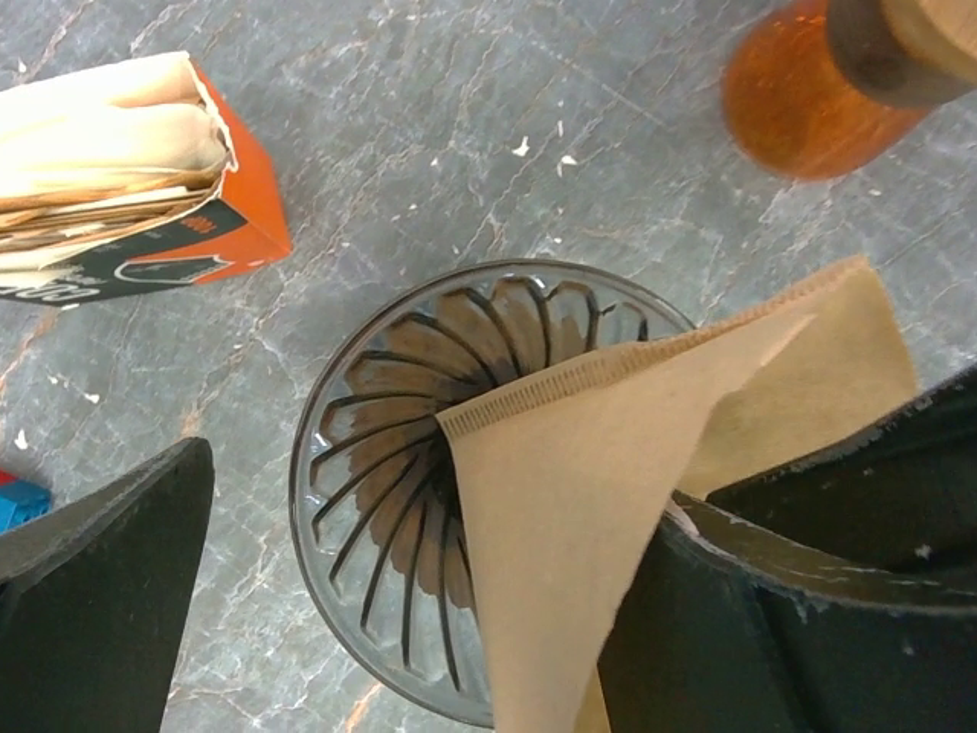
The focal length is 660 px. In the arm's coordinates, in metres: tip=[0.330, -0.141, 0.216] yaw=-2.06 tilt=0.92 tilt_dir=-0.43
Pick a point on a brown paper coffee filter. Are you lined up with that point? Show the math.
Brown paper coffee filter: at (820, 385)
Spot straight below the gripper: (386, 447)
Error right in the picture: about 0.086 m
Error up in the picture: about 0.014 m
Picture right, in the arm's axes = (cos(yaw), sin(yaw)) = (cos(-2.06), sin(-2.06)) = (-0.470, -0.883)
Picture up, in the arm's axes = (-sin(yaw), cos(yaw)) = (0.883, -0.470)
Move = error right * picture right + error up * picture up = 0.086 * (-0.470, -0.883) + 0.014 * (0.883, -0.470) = (-0.028, -0.083) m
Target = tip + move = (0.330, -0.141) + (-0.028, -0.083) = (0.302, -0.224) m
Length of the move = sqrt((-0.028)^2 + (-0.083)^2) = 0.088 m
Lined up (within 0.02 m)? 0.088 >= 0.02, so no
